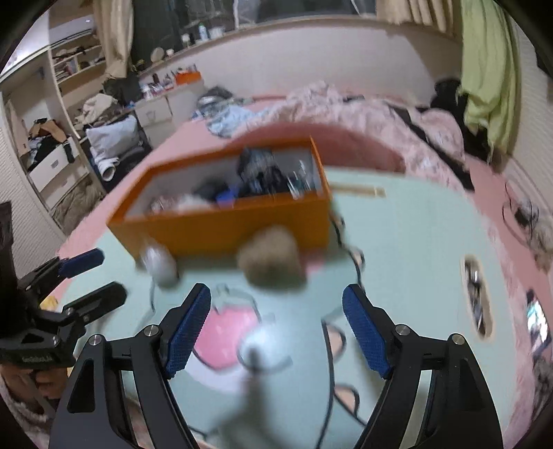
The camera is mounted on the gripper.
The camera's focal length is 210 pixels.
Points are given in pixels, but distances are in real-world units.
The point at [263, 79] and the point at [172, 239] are 142.8 centimeters apart.
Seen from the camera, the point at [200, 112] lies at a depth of 126.9 centimeters.
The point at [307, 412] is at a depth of 10.5 centimeters.
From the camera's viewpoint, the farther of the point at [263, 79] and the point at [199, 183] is the point at [263, 79].
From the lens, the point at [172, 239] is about 18.9 centimeters away.
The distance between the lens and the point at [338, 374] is 12.1 centimeters.
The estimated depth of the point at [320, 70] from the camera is 102.3 centimeters.
